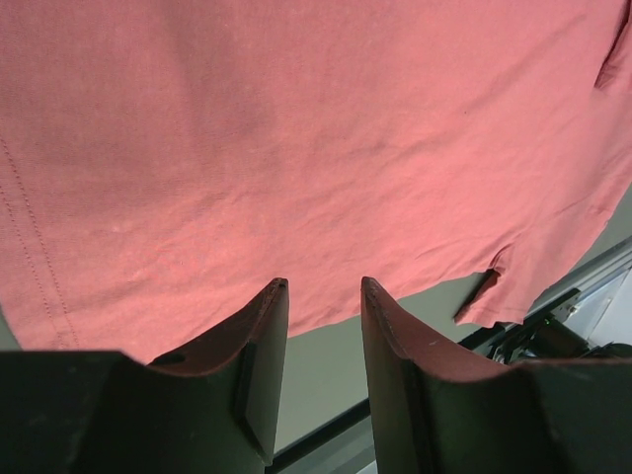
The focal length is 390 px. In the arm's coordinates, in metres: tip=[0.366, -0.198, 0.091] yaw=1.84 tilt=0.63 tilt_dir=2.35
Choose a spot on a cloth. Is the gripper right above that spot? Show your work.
Cloth: pixel (200, 150)
Where the gripper would land: (248, 210)
Offset right in the image ≈ -0.020 m
Offset up in the image ≈ 0.038 m
Image right, in the arm's axes = (cos(yaw), sin(yaw)) = (cos(1.84), sin(1.84)) = (-0.266, 0.964)
Image up, in the arm's axes = (-sin(yaw), cos(yaw)) = (-0.964, -0.266)
Move = offset right · image right + offset up · image up = -0.020 · (-0.266, 0.964) + 0.038 · (-0.964, -0.266) = (-0.031, -0.029) m
New position = tip + move = (0.366, -0.198) + (-0.031, -0.029) = (0.335, -0.227) m
Distance to move = √((-0.031)² + (-0.029)²) = 0.042 m
Lined up (within 0.02 m)? 0.042 ≥ 0.02, so no
